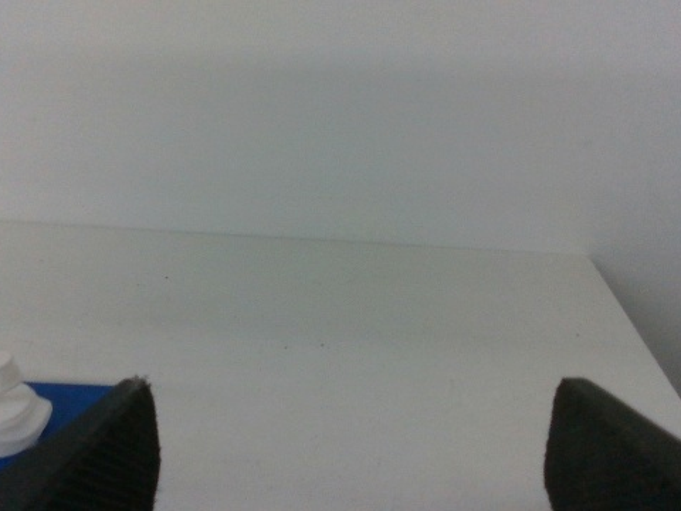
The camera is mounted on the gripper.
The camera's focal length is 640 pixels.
which of the point at [216, 339] and the point at [12, 155] does the camera see from farther away point at [12, 155]
Judging from the image, how far is the point at [487, 450] from the point at [12, 155]? Use inches. No need to be exact. 21
Is the point at [307, 254] further back in the scene than the point at [643, 400]? Answer yes or no. Yes.
In this picture, how far from the camera is the point at [351, 122]? Use inches. No need to be exact. 24
34 inches — is the point at [487, 450] closer than that to the camera? Answer yes or no. Yes.
What is the distance between the camera and the point at [29, 462]? Use inches. No need to be exact. 3
What's the straight distance from the point at [29, 462] over to the point at [307, 254]? Use inches. No need to be exact. 21
